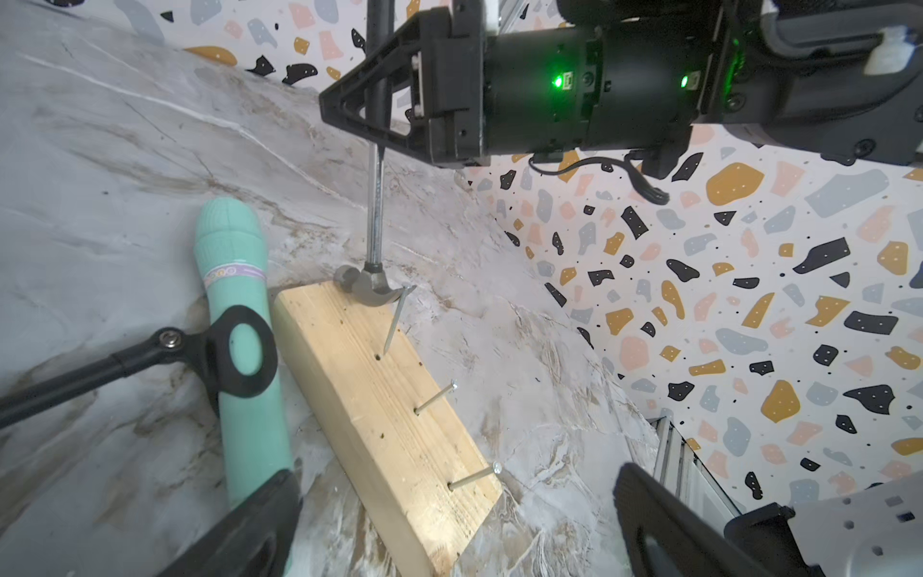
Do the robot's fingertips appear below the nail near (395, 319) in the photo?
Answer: Yes.
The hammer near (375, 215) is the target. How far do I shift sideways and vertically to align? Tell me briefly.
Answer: Approximately 2.2 in left and 1.4 in up.
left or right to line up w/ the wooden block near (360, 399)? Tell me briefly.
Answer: Looks like left.
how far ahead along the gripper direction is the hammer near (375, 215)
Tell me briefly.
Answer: Around 6.2 in to go.
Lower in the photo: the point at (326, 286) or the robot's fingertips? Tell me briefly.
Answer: In the photo, the robot's fingertips appear lower than the point at (326, 286).
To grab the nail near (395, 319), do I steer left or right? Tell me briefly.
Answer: left
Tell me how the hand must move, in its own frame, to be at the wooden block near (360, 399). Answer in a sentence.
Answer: Move 2.6 in left, 2.7 in down and 4.2 in forward.
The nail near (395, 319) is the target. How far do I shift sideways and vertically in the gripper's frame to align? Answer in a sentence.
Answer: Aligning the claw with the nail near (395, 319) in the tool frame takes 1.7 in left and 1.3 in down.
